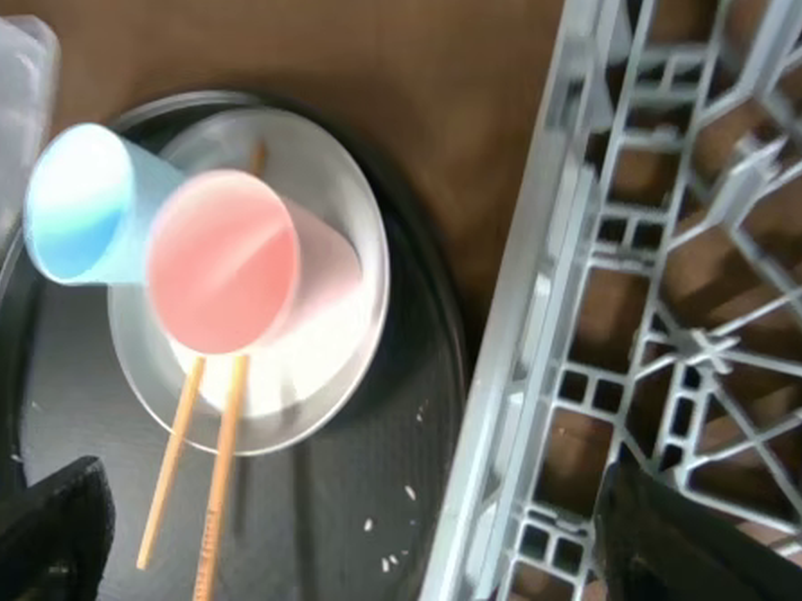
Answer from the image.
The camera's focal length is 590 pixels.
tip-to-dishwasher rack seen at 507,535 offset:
right 0.062 metres, down 0.114 metres, forward 0.092 metres
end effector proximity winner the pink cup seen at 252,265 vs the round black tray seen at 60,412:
the pink cup
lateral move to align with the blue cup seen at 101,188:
left 0.131 metres
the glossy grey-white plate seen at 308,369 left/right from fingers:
left 0.021 metres
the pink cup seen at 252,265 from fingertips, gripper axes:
left 0.044 metres, down 0.035 metres, forward 0.173 metres
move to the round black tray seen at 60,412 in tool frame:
left 0.198 metres, down 0.181 metres, forward 0.252 metres
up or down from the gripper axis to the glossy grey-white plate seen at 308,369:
down
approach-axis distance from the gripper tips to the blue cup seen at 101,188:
0.227 metres
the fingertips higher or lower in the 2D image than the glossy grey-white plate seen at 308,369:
lower
